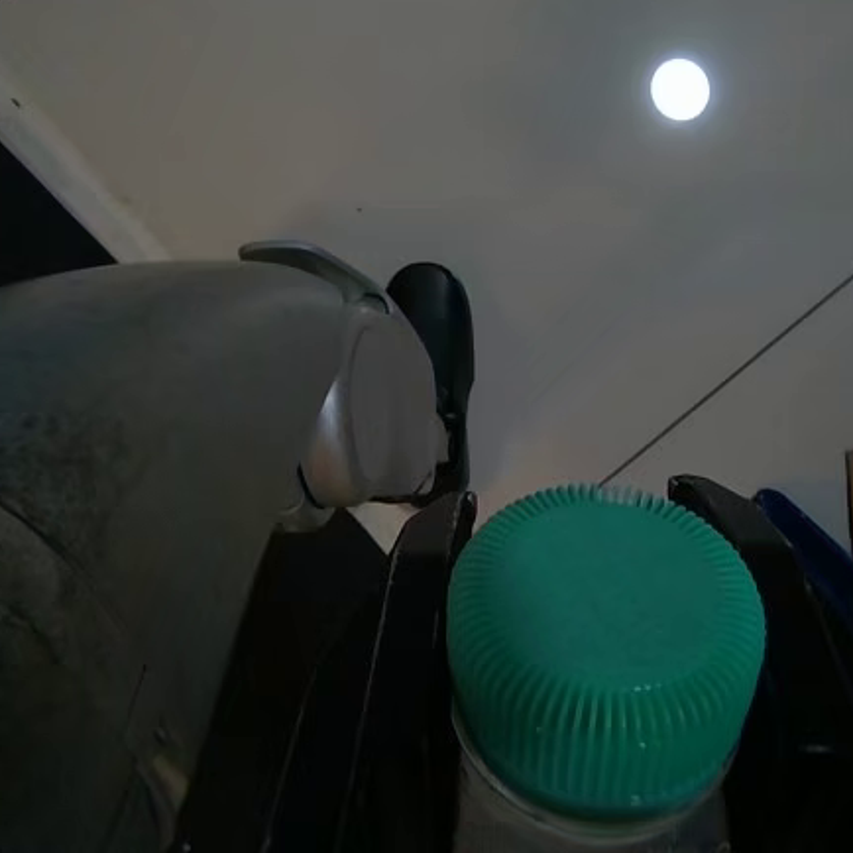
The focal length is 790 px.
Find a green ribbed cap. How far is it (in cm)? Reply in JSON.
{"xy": [602, 635], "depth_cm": 6.6}
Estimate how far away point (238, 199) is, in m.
0.64
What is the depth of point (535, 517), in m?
0.08
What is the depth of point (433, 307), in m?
0.63
